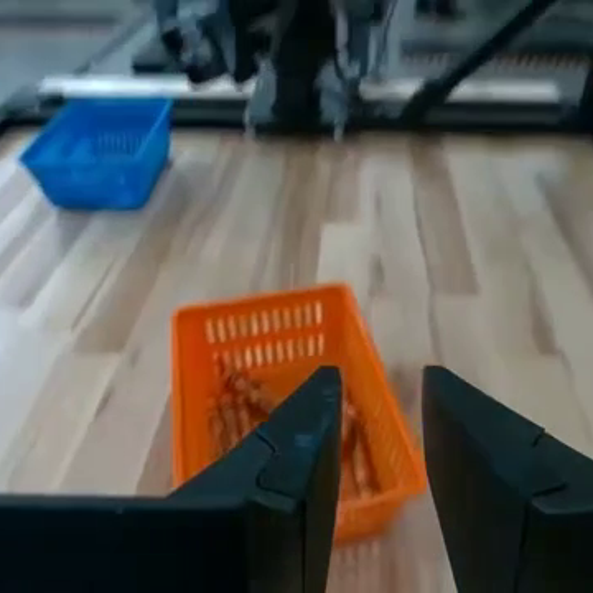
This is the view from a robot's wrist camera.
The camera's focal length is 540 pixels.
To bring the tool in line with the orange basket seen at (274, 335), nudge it left.
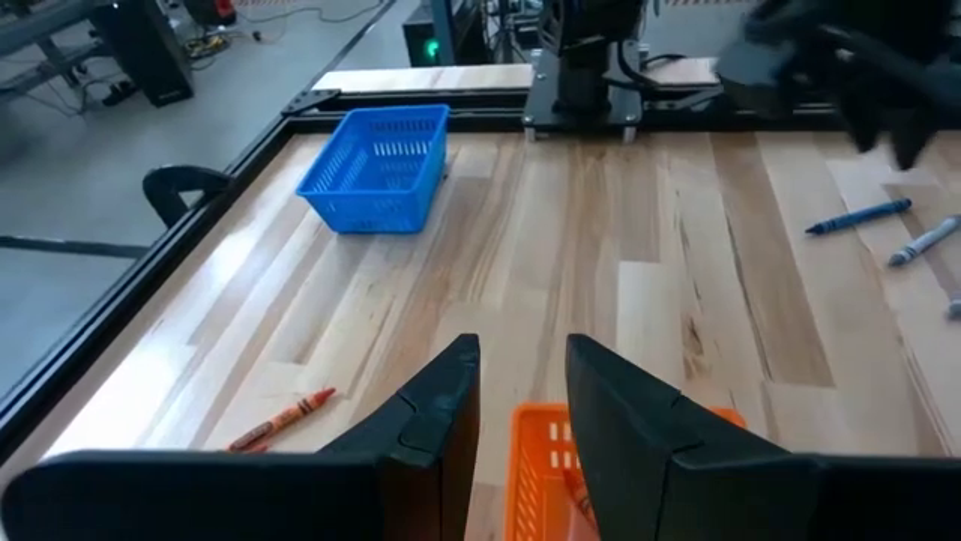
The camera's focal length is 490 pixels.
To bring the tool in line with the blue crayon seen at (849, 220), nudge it right.
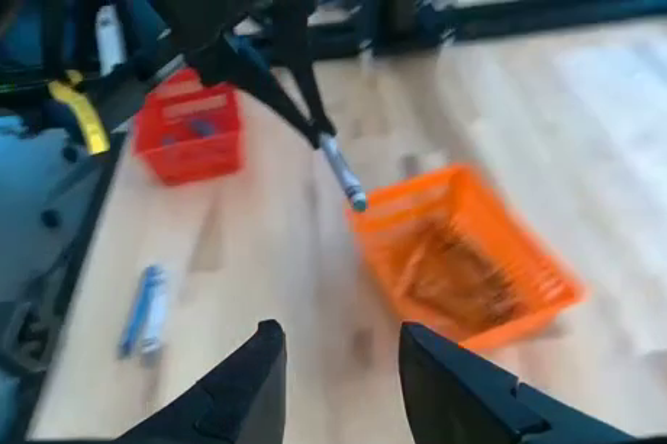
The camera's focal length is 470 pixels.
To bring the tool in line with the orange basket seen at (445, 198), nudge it right.
